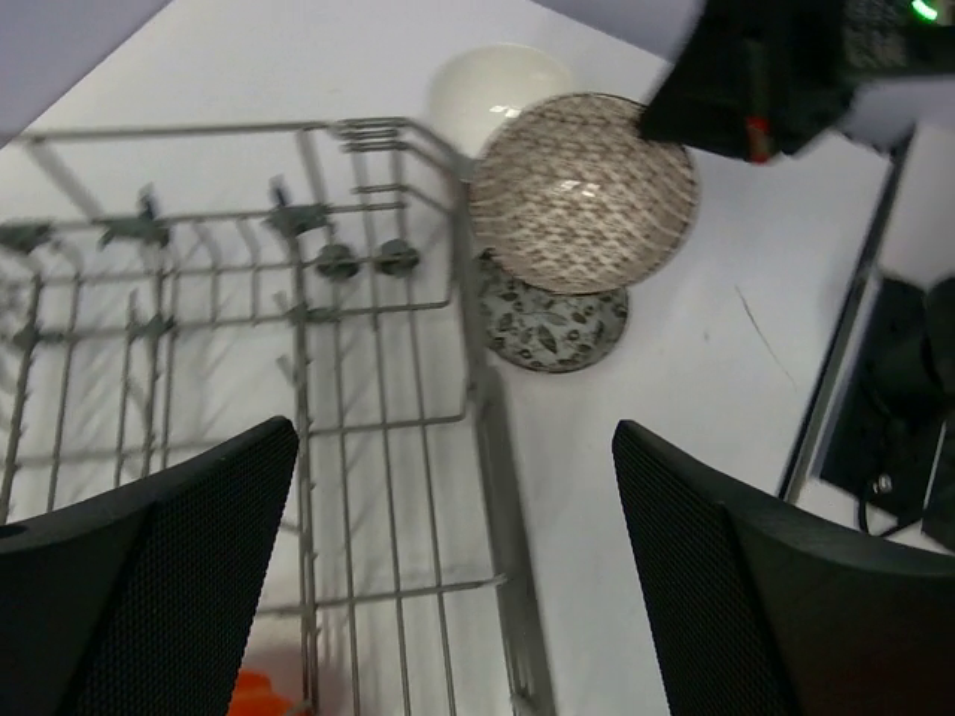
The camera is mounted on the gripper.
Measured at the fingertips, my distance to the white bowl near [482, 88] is 15 in.
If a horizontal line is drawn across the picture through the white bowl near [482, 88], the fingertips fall below it.
